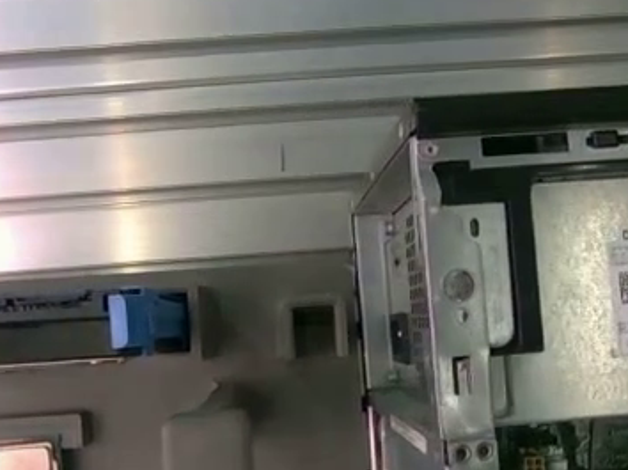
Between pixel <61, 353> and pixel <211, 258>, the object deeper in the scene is pixel <211, 258>.
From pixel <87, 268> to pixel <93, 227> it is 22mm.
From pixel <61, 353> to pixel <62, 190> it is 182mm.
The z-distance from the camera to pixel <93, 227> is 376mm.
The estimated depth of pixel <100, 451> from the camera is 352mm.
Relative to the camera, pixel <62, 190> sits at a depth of 378mm.
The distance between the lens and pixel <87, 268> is 373mm.
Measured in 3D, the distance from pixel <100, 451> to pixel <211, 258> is 117mm.
